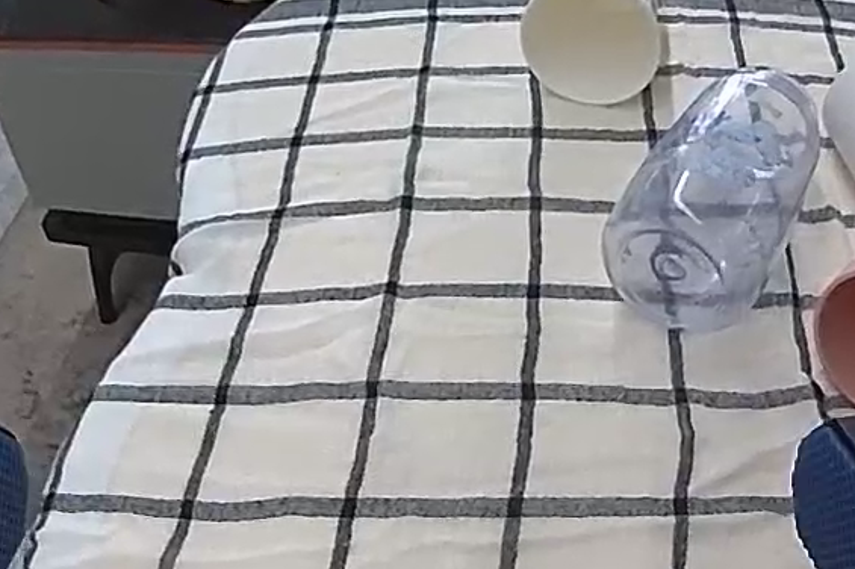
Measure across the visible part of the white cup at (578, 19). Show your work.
Actual span ≈ 7.0 cm
Edge pixels: (522, 19), (660, 19)
Span in the image = 660 - 522 = 138 px
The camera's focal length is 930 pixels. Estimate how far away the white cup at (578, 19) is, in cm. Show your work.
Distance = focal length · actual span / span in the image = 930 · 7.0 / 138 = 47.2 cm
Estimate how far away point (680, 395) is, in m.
0.347
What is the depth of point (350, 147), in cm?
46.6
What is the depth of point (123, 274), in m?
1.041
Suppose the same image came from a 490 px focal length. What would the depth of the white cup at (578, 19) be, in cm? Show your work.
Distance = focal length · actual span / span in the image = 490 · 7.0 / 138 = 24.9 cm
